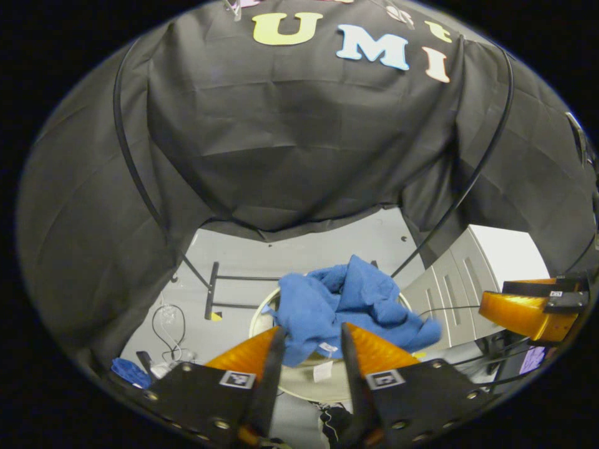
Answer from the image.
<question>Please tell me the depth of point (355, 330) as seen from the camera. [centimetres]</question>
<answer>11.8 cm</answer>
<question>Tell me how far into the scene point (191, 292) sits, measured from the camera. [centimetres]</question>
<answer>97.5 cm</answer>
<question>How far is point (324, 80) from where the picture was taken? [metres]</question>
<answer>0.617 m</answer>
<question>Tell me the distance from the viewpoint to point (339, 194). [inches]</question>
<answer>43.5 in</answer>
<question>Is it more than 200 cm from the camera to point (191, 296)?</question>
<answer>No</answer>
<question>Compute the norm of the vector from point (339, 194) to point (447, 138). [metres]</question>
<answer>0.819 m</answer>
